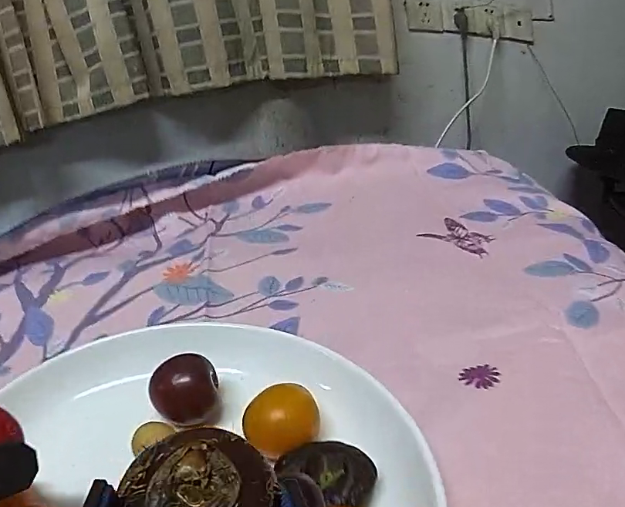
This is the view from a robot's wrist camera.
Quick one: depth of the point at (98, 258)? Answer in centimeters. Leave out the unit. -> 42.9
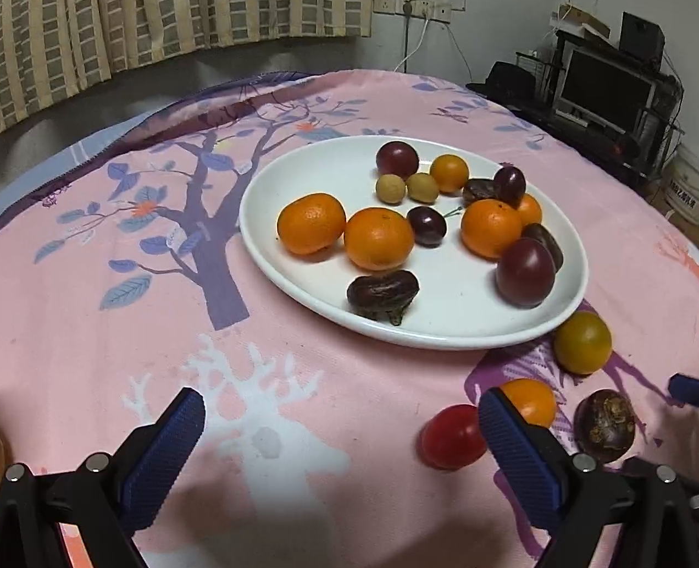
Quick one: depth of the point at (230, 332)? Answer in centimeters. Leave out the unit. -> 18.2
